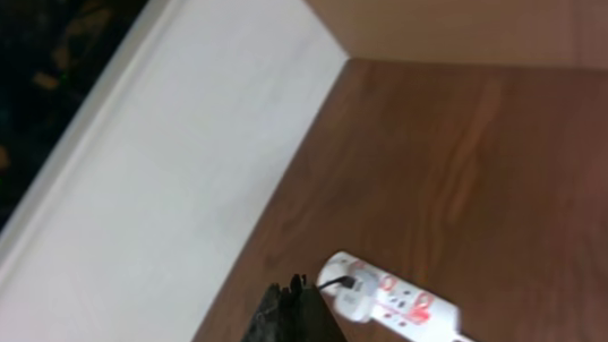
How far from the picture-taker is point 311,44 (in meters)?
0.748

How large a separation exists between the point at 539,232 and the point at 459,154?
161mm

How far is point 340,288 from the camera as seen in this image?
525 mm

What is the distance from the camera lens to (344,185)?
680mm

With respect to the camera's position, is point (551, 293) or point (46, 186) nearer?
point (551, 293)

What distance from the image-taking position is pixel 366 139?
703 millimetres

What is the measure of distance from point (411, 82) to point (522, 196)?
0.295 meters

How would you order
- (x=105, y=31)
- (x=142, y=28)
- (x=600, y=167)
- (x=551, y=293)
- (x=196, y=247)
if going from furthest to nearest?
(x=105, y=31), (x=196, y=247), (x=142, y=28), (x=600, y=167), (x=551, y=293)

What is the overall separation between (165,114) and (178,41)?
0.114 m

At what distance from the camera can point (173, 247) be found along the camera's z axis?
628 mm

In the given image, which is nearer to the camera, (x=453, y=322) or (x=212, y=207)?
(x=453, y=322)

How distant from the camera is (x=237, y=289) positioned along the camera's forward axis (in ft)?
2.307

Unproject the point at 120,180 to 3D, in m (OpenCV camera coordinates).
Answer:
(-0.278, 0.015, 0.538)

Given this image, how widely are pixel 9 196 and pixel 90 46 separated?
1.040 meters

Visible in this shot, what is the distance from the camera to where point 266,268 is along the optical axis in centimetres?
68.7

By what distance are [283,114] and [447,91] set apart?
0.303 m

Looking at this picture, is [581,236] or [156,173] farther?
[156,173]

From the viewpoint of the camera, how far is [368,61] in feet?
2.594

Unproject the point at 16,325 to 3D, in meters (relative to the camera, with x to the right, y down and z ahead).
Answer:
(-0.404, 0.217, 0.481)

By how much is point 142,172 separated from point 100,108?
11.4 centimetres

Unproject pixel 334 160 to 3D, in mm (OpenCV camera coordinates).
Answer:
(58, -21, 721)

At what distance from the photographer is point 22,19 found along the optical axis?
77.63 inches

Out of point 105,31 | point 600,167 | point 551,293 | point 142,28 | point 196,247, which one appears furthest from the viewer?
point 105,31
